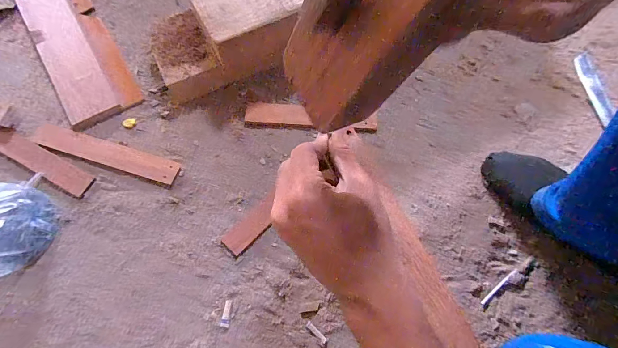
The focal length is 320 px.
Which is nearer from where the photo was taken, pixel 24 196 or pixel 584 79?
pixel 24 196

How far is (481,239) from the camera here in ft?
1.596

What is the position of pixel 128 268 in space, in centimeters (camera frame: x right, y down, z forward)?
(-26.2, 13.6, 46.6)

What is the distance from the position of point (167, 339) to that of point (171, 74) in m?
0.387

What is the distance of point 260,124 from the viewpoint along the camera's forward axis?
53.4 centimetres

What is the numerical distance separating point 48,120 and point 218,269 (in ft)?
1.246

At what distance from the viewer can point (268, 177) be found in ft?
1.678

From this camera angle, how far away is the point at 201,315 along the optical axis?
445 millimetres

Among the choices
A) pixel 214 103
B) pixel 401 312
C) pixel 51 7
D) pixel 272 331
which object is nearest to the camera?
pixel 401 312

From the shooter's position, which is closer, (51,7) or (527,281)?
(527,281)

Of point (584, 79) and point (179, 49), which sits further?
point (584, 79)

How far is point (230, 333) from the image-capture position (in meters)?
0.439

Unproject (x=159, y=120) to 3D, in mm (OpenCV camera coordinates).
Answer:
(-251, -91, 540)

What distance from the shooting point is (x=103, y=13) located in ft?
2.032

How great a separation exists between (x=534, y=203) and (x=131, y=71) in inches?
27.01

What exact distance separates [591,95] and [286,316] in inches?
25.51

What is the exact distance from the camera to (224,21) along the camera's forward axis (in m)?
0.445

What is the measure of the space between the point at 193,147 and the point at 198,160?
27mm

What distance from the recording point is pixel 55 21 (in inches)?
23.61

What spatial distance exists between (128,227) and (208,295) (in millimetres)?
163

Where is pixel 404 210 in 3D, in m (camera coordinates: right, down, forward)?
(0.147, 0.057, 0.493)

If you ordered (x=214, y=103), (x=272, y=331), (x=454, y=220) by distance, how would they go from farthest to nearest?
(x=214, y=103) → (x=454, y=220) → (x=272, y=331)

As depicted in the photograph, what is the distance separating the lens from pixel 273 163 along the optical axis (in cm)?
52.0
